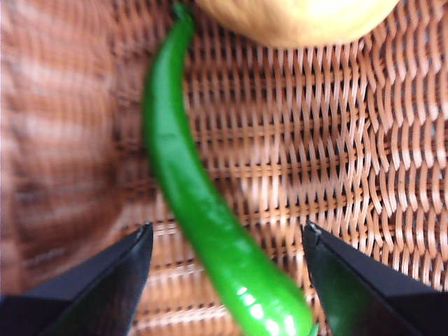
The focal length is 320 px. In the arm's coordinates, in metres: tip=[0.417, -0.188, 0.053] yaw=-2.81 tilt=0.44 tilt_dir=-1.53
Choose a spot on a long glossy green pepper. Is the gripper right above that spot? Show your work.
Long glossy green pepper: pixel (202, 209)
Where the gripper would land: (228, 232)
Error right in the picture ≈ -0.011 m
Error up in the picture ≈ 0.009 m
Picture right, in the arm's axes = (cos(yaw), sin(yaw)) = (cos(-2.81), sin(-2.81)) = (-0.946, -0.326)
Picture up, in the arm's axes = (-sin(yaw), cos(yaw)) = (0.326, -0.946)
Move = error right × picture right + error up × picture up = -0.011 × (-0.946, -0.326) + 0.009 × (0.326, -0.946) = (0.013, -0.005) m
New position = tip + move = (0.417, -0.188) + (0.013, -0.005) = (0.430, -0.193) m
Length of the move = √(0.013² + (-0.005)²) = 0.014 m
Lined up (within 0.02 m)? 0.014 < 0.02, so yes
